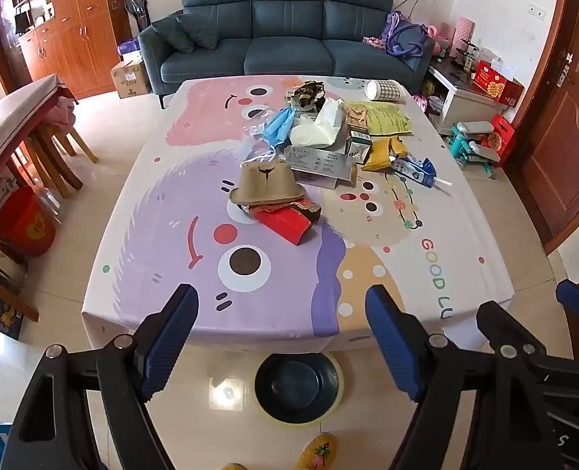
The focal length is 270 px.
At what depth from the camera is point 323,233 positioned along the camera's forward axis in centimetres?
38.6

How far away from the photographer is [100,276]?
32.9cm

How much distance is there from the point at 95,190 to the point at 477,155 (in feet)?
8.682

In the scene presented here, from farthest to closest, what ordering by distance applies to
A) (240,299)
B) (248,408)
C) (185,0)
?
1. (185,0)
2. (248,408)
3. (240,299)

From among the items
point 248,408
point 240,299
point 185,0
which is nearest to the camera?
point 240,299

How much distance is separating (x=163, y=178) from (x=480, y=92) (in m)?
2.148

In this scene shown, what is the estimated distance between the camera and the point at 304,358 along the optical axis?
85.9cm

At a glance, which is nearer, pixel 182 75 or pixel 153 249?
pixel 153 249

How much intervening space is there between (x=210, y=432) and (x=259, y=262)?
0.866 meters

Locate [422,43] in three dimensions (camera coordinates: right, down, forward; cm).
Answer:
(98.8, -136.5, 138.8)

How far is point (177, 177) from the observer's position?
445 millimetres

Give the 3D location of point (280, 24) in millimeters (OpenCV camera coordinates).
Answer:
(-65, -1775, 1746)

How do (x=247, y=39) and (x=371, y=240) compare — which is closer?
(x=371, y=240)

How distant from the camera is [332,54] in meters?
1.575

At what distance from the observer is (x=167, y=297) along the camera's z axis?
0.322 meters

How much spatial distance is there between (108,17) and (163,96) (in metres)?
1.370

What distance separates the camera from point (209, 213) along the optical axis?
402 millimetres

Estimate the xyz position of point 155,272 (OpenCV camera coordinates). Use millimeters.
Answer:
(-188, 56, 340)

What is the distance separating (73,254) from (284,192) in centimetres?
141.5

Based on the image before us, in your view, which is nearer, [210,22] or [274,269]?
[274,269]

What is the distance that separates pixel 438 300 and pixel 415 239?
0.344 ft

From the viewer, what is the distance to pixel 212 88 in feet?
2.104

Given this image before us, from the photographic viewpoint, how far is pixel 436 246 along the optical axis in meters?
0.378
